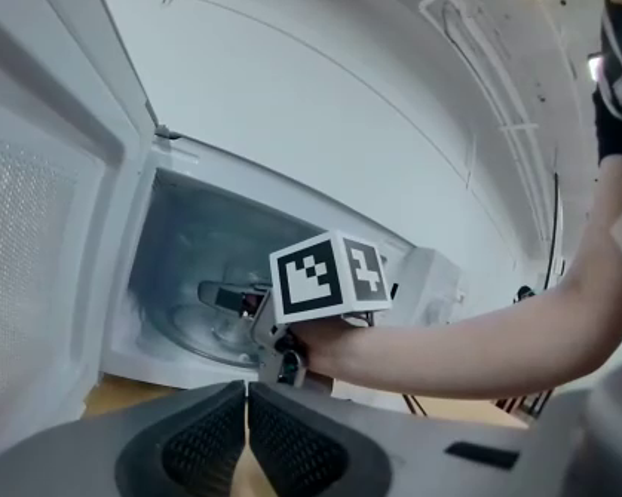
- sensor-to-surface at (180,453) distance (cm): 4.6
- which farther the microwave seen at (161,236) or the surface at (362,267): microwave seen at (161,236)
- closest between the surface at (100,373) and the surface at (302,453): surface at (302,453)
